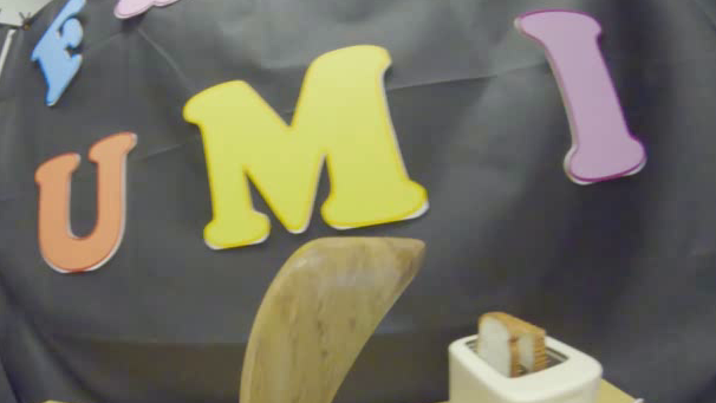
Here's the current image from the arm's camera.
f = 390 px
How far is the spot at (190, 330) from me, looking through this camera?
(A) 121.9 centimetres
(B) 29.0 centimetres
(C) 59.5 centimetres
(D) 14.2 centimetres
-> C
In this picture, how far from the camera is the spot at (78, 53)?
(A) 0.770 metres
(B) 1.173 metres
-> A
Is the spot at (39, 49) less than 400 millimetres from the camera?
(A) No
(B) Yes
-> A
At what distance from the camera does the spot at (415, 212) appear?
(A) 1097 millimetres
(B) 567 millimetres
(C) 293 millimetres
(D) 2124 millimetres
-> B
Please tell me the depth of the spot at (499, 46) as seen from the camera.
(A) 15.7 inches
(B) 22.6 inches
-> B
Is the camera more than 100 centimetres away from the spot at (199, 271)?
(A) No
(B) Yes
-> A
